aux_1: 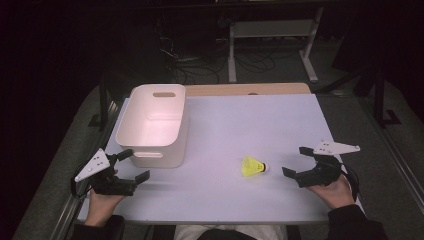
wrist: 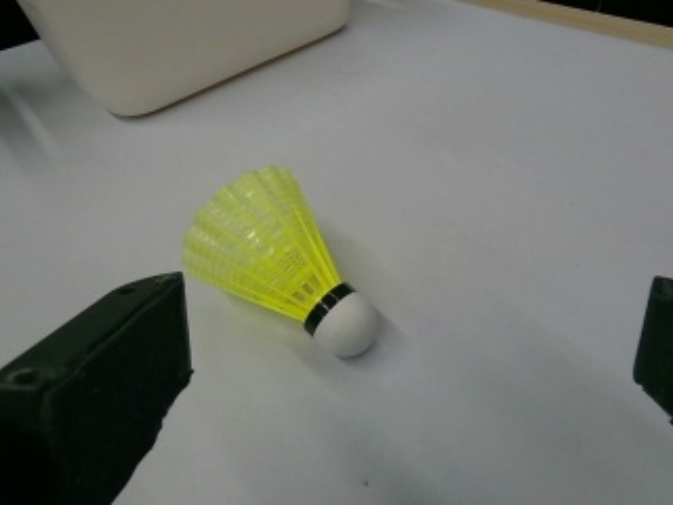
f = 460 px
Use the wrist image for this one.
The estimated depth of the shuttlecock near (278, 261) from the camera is 7.3 inches.
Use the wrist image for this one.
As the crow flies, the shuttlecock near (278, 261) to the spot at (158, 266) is 3.7 inches.
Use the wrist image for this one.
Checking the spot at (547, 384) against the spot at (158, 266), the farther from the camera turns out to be the spot at (158, 266).
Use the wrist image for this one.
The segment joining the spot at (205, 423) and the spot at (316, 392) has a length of 1.8 inches.
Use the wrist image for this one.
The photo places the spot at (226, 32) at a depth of 14.4 inches.
